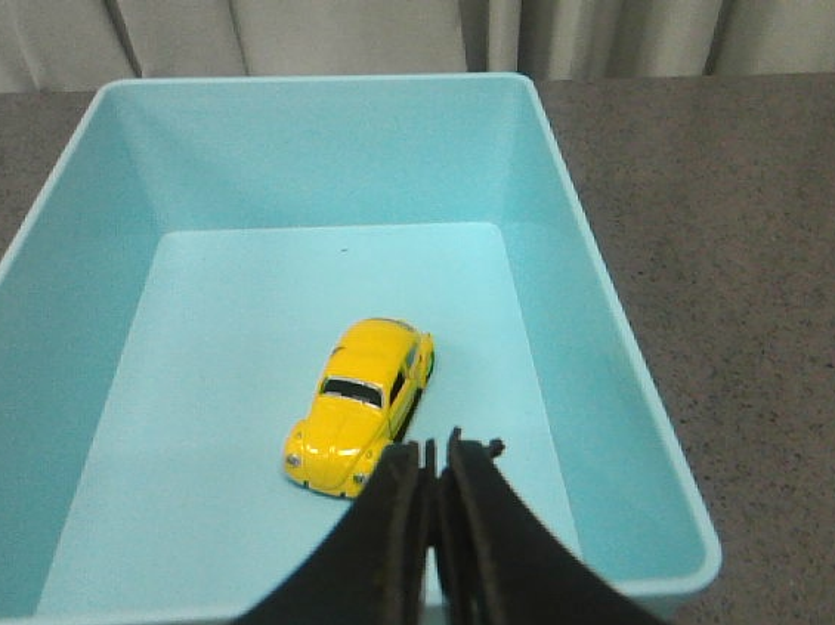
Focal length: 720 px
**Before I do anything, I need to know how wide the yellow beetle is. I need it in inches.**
1.8 inches.

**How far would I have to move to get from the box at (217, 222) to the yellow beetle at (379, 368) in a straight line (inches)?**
7.7 inches.

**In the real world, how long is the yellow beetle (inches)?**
3.5 inches.

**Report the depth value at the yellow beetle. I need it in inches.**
13.0 inches.

